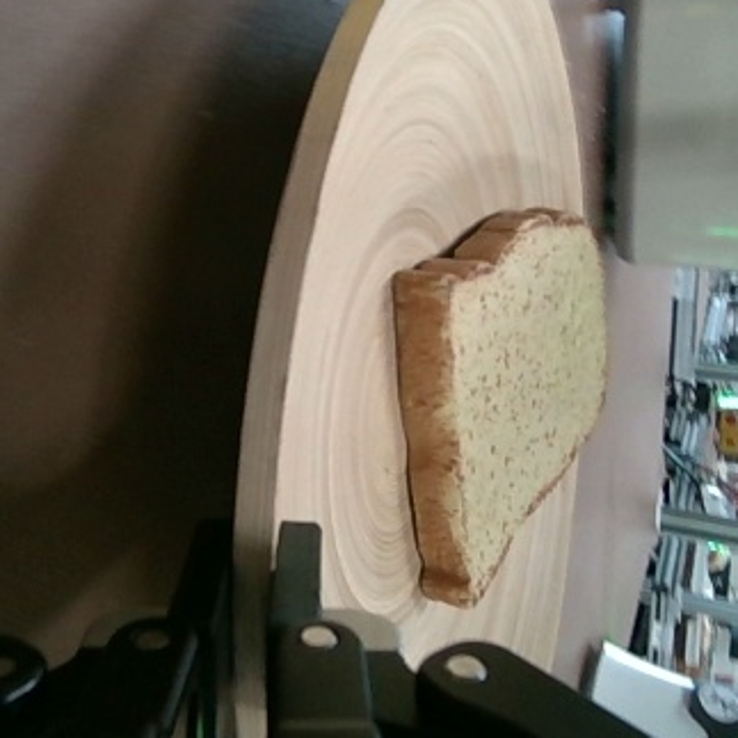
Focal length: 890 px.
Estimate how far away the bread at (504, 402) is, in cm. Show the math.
Actual size ≈ 11.5 cm
Edge pixels: (495, 217), (511, 541)
Apparent size = √((511 - 495)² + (541 - 217)²) = 324 px
Depth = focal length · actual size / apparent size = 890 · 11.5 / 324 = 31.6 cm
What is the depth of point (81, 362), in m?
0.173
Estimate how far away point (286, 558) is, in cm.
14.5
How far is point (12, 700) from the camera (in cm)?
10.6
